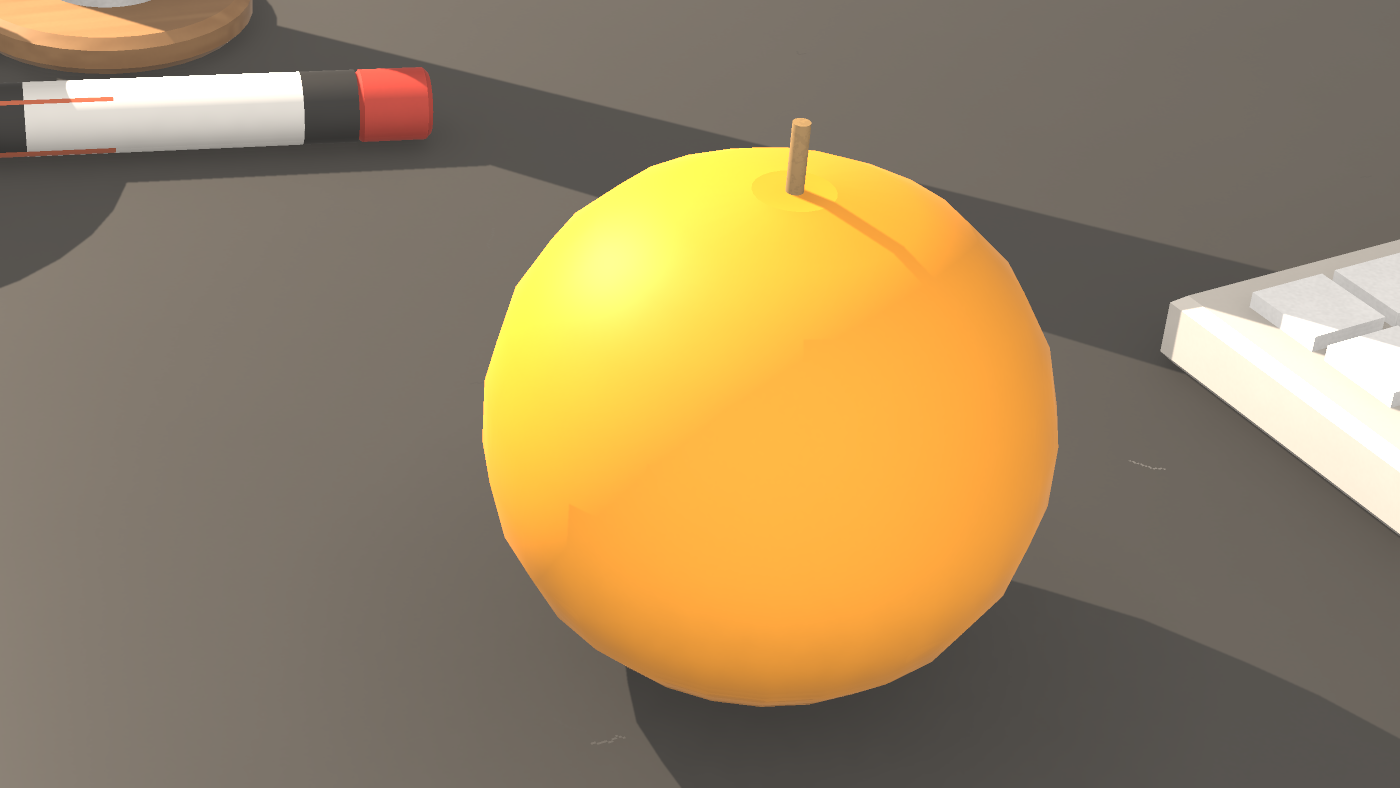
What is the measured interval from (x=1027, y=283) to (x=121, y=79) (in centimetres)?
17.4

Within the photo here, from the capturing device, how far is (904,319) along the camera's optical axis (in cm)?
33.5

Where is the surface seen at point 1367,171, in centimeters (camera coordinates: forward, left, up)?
(53.2, -13.5, 4.5)

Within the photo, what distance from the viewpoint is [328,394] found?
0.434 metres

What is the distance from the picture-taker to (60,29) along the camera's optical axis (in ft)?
1.718

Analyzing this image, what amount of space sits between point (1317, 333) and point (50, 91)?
0.234 m

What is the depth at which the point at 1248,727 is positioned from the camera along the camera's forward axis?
0.378 m

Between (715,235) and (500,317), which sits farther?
(500,317)

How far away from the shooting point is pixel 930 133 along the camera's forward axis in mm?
532

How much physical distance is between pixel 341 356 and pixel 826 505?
13.9 cm

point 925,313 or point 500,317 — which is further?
point 500,317

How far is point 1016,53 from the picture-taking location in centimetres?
56.7

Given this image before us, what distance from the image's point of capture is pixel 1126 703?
1.250 feet

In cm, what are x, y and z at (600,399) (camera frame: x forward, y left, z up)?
(33.6, 1.3, -0.1)

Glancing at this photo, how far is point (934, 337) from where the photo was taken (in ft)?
1.105

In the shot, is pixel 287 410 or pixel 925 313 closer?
pixel 925 313

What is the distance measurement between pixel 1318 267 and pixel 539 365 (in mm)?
181

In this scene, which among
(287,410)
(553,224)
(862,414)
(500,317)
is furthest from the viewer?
(553,224)

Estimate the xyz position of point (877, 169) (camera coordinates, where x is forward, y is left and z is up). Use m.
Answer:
(0.362, -0.024, 0.031)

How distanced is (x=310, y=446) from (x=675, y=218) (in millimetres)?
102

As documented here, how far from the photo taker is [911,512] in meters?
0.334

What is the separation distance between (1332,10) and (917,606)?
1.003ft

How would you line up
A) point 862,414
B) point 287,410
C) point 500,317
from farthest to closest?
point 500,317
point 287,410
point 862,414
